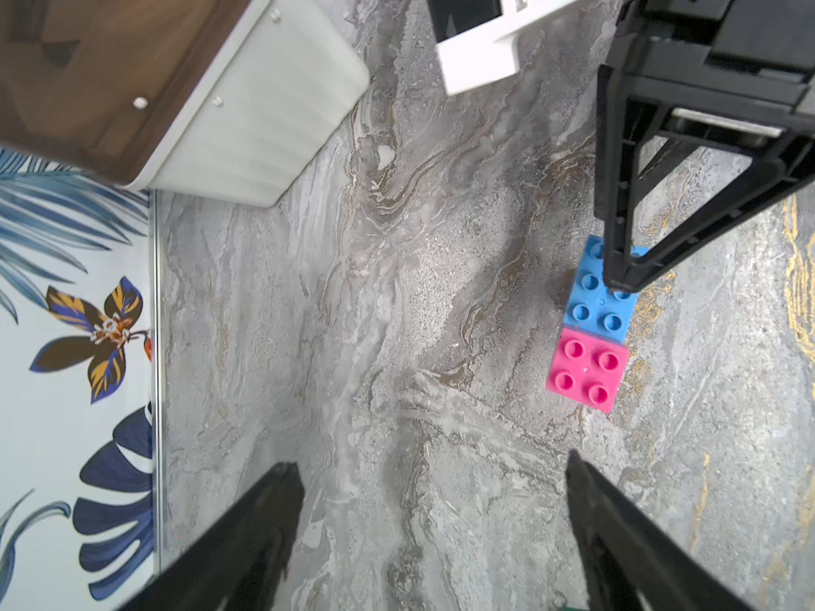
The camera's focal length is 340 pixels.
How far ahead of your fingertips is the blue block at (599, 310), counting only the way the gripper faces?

87 millimetres

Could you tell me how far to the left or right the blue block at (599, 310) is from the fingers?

Right by 83 millimetres

